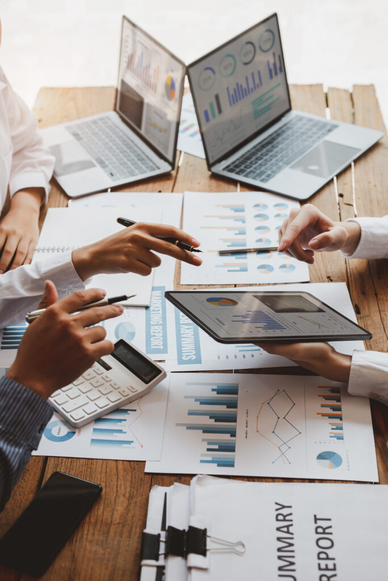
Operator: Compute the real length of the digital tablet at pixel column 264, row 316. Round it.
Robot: 0.26 m.
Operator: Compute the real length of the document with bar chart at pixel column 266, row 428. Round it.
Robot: 0.25 m.
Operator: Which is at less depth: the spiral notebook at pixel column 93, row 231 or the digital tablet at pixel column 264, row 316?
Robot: The digital tablet.
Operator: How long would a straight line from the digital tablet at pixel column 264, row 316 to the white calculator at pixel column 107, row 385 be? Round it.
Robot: 0.21 m.
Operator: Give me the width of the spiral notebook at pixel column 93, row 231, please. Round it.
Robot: 0.14 m.
